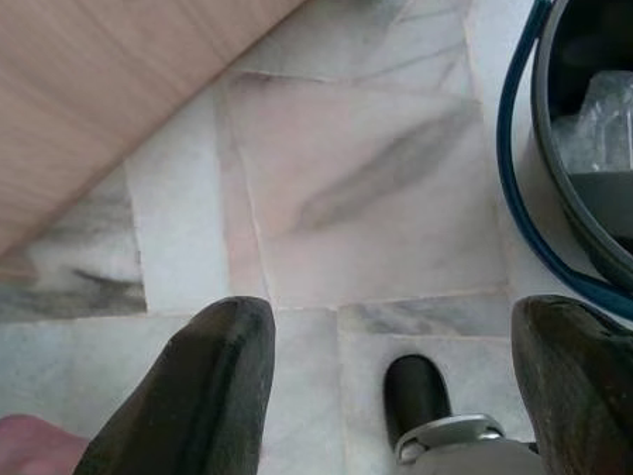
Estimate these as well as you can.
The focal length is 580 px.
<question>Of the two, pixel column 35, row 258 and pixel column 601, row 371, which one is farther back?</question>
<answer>Pixel column 35, row 258</answer>
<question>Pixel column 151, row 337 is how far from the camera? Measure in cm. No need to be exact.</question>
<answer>68 centimetres</answer>
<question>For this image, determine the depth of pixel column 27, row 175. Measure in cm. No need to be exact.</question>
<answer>56 centimetres</answer>
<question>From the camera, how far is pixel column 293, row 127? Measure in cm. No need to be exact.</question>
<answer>69 centimetres</answer>
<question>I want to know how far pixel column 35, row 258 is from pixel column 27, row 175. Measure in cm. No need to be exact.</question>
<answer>20 centimetres</answer>
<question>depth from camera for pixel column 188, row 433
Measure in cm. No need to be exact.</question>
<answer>6 centimetres</answer>
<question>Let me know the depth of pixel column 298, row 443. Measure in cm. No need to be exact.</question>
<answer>62 centimetres</answer>
